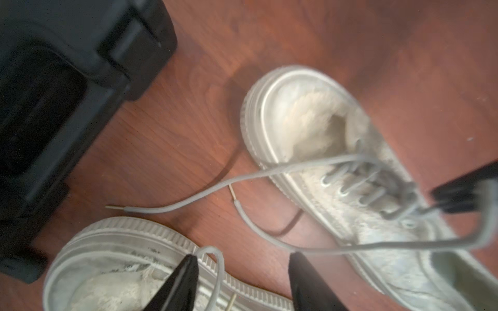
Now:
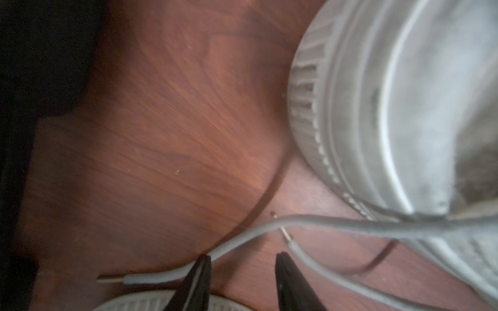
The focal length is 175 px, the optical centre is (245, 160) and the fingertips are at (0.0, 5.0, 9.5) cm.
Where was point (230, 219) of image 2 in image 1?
[202, 180]
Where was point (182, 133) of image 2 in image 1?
[186, 125]
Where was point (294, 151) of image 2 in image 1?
[243, 146]
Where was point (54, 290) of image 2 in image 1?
[72, 209]
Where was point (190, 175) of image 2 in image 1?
[185, 148]
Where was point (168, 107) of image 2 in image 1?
[182, 110]
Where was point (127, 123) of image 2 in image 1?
[158, 113]
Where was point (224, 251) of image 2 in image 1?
[194, 198]
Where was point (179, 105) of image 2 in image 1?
[188, 111]
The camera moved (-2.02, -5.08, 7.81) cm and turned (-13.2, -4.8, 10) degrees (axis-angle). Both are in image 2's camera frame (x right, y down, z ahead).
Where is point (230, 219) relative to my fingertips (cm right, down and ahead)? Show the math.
Match in image 1: (202, 180)
Lens distortion: small
Without the rotation = (202, 180) rotated by (13.2, 4.8, -10) degrees = (218, 145)
Parallax in y = 145 - 219 = -74 px
Pixels from centre = 145 - 160 = -15 px
Depth = (focal length * move down - pixels from centre * move ahead) / parallax = (175 * (-5.08) - (-15) * 7.81) / (-74) = (-889 - (-117.15)) / (-74) = -771.85 / (-74) = 10.4 cm
Right of the camera: about -0.9 cm
Down from the camera: about 3.3 cm
From the fingertips = (right, down, depth) - fingertips = (-0.9, 3.3, 10.4) - (0.0, 5.0, 9.5) = (-0.9, -1.7, 0.9) cm
Between the fingers? no
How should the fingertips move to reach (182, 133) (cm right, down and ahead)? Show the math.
Match in image 1: (186, 125)
Lens distortion: small
Without the rotation = (186, 125) rotated by (13.2, 4.8, -10) degrees = (190, 92)
Parallax in y = 92 - 133 = -41 px
Pixels from centre = 92 - 160 = -68 px
Depth = (focal length * move down - pixels from centre * move ahead) / parallax = (175 * (-5.08) - (-68) * 7.81) / (-41) = (-889 - (-531.08)) / (-41) = -357.92 / (-41) = 8.7 cm
Right of the camera: about -3.1 cm
Down from the camera: about -1.2 cm
From the fingertips = (right, down, depth) - fingertips = (-3.1, -1.2, 8.7) - (0.0, 5.0, 9.5) = (-3.1, -6.2, -0.8) cm
Between the fingers? no
